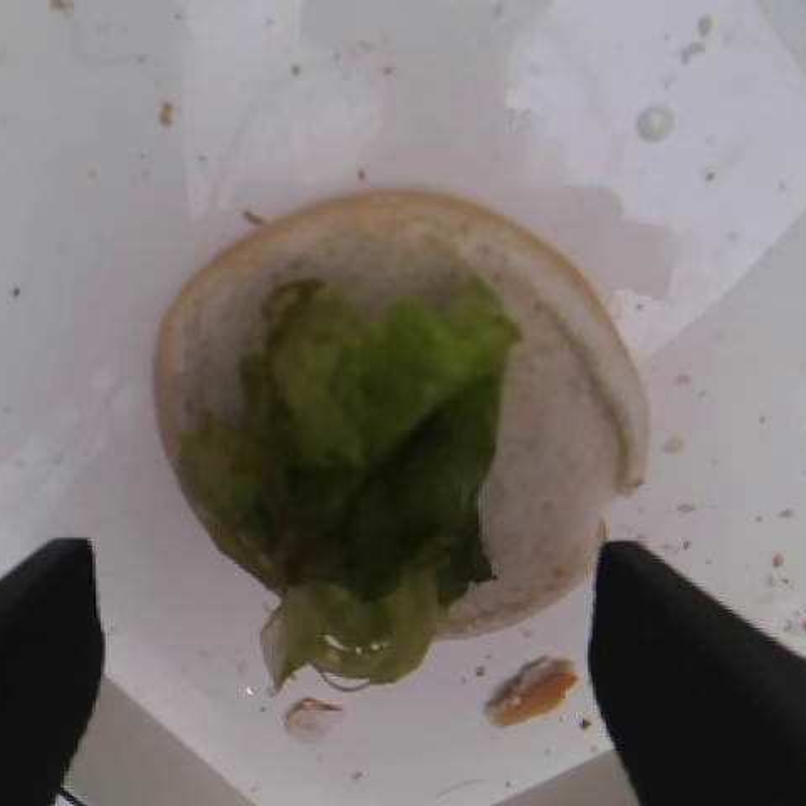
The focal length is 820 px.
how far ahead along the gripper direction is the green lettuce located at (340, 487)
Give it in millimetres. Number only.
15

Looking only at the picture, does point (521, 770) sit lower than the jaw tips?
yes

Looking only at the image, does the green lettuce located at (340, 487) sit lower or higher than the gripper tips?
higher

